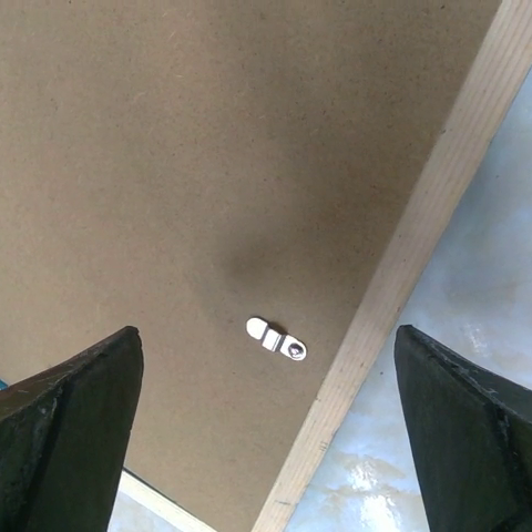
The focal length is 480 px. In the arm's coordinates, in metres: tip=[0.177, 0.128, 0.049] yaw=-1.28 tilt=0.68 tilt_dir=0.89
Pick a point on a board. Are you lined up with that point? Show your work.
Board: at (103, 165)
Going straight down, the gripper lands at: (302, 303)
Gap right in the image ≈ -0.081 m
Gap up in the image ≈ 0.045 m
Image right, in the arm's axes = (cos(yaw), sin(yaw)) = (cos(-1.28), sin(-1.28)) = (0.287, -0.958)
Image up, in the arm's axes = (-sin(yaw), cos(yaw)) = (0.958, 0.287)
Move = gap right * image right + gap up * image up = -0.081 * (0.287, -0.958) + 0.045 * (0.958, 0.287) = (0.020, 0.091) m
Target = tip + move = (0.177, 0.128) + (0.020, 0.091) = (0.197, 0.219) m
Distance to move = sqrt(0.020^2 + 0.091^2) = 0.093 m
Lined up (within 0.02 m)? 0.093 >= 0.02, so no
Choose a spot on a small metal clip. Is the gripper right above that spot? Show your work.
Small metal clip: at (276, 340)
Going straight down, the gripper lands at: (302, 303)
Gap right in the image ≈ -0.010 m
Gap up in the image ≈ -0.017 m
Image right, in the arm's axes = (cos(yaw), sin(yaw)) = (cos(-1.28), sin(-1.28)) = (0.287, -0.958)
Image up, in the arm's axes = (-sin(yaw), cos(yaw)) = (0.958, 0.287)
Move = gap right * image right + gap up * image up = -0.010 * (0.287, -0.958) + (-0.017) * (0.958, 0.287) = (-0.019, 0.005) m
Target = tip + move = (0.177, 0.128) + (-0.019, 0.005) = (0.158, 0.133) m
Distance to move = sqrt((-0.019)^2 + 0.005^2) = 0.01965 m
Lined up (within 0.02 m)? 0.01965 < 0.02, so yes
